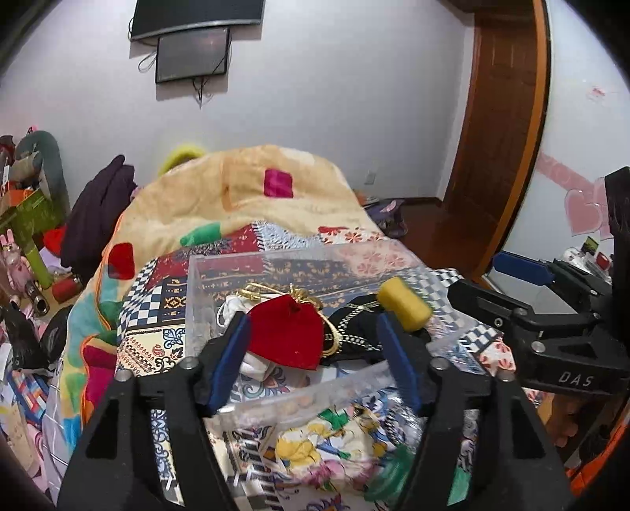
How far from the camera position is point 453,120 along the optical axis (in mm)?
1669

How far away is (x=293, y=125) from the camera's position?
131.7 centimetres

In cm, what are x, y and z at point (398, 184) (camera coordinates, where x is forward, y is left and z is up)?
(189.3, -69.8, 58.4)

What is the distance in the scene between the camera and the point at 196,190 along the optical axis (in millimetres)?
568

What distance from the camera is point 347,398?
7.30 inches

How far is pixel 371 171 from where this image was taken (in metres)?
1.726

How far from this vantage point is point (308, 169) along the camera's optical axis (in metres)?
0.708

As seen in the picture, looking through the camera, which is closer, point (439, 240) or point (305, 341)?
point (305, 341)

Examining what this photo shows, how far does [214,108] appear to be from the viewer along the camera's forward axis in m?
1.084

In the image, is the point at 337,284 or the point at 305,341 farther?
the point at 337,284

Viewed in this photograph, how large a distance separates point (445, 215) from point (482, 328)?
2038 mm

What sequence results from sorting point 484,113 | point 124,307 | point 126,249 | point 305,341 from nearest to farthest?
point 305,341 → point 124,307 → point 126,249 → point 484,113

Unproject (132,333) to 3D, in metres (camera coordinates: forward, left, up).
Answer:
(0.210, 0.211, -0.093)

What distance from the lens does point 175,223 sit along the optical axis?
528mm

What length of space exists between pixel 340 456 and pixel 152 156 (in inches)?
60.42

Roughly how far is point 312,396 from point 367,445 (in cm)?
9.1

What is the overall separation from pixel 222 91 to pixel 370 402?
1452 millimetres

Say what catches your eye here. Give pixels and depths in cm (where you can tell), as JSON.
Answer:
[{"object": "clear plastic bin", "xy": [276, 261]}, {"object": "yellow-and-green sponge", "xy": [404, 305], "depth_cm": 23.4}, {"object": "red velvet pouch", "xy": [288, 336], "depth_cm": 19.5}, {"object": "wooden door", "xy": [500, 138], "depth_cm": 130.3}, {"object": "beige quilt", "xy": [244, 201], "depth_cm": 59.1}, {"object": "white cloth", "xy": [230, 309]}]
